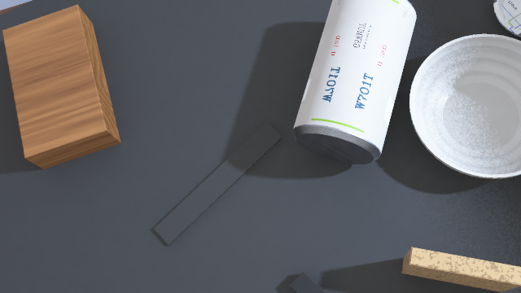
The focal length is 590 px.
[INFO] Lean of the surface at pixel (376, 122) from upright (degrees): 40 degrees
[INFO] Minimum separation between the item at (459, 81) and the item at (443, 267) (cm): 6.1cm
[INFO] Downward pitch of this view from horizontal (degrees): 70 degrees
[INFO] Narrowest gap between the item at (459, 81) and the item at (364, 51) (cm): 0.9cm
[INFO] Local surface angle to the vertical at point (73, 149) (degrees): 0 degrees
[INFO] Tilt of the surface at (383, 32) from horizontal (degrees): 25 degrees
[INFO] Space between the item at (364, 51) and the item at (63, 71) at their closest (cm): 14.5cm
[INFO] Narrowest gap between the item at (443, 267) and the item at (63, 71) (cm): 24.2cm
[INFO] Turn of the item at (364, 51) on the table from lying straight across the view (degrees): 73 degrees
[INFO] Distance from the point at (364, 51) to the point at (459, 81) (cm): 9.7cm
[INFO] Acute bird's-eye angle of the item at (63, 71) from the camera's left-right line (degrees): 73 degrees
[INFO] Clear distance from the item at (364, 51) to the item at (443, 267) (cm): 6.9cm
